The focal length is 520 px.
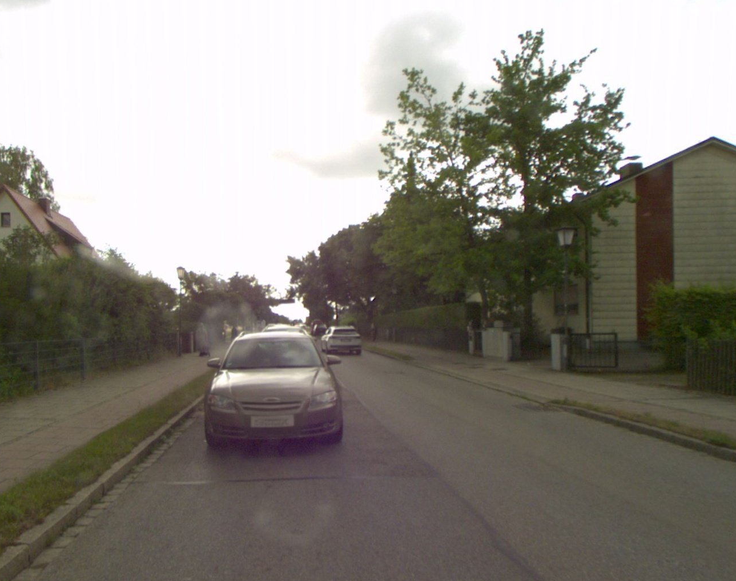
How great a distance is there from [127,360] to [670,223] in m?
22.0

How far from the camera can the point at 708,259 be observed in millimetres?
24140

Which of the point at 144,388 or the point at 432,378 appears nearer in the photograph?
the point at 144,388

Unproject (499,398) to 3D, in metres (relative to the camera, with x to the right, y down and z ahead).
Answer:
(2.72, 2.38, 11.80)

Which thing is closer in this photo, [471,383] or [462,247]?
[471,383]

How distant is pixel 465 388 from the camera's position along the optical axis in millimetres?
13465

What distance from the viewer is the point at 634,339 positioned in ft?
77.3

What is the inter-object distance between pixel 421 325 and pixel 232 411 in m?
27.0

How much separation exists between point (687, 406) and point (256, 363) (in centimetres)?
784

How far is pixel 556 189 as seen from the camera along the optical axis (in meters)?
22.2

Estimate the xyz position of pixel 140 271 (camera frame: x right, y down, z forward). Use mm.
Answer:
(-9179, -790, 19559)

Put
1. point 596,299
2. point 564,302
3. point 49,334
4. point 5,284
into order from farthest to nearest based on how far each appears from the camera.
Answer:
point 564,302, point 596,299, point 49,334, point 5,284

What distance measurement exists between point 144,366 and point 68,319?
18.6ft

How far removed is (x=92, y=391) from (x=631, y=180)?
864 inches

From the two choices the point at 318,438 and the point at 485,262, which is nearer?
the point at 318,438

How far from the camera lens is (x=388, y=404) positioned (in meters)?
10.5

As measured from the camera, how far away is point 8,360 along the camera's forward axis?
885 centimetres

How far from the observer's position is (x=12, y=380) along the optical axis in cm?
861

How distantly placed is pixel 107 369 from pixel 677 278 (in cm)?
2235

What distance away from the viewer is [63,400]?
9481mm

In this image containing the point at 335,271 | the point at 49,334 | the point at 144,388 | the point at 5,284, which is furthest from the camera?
the point at 335,271

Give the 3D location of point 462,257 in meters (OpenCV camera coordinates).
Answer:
(3.28, -1.17, 20.66)

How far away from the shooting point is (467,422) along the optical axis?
8927 mm
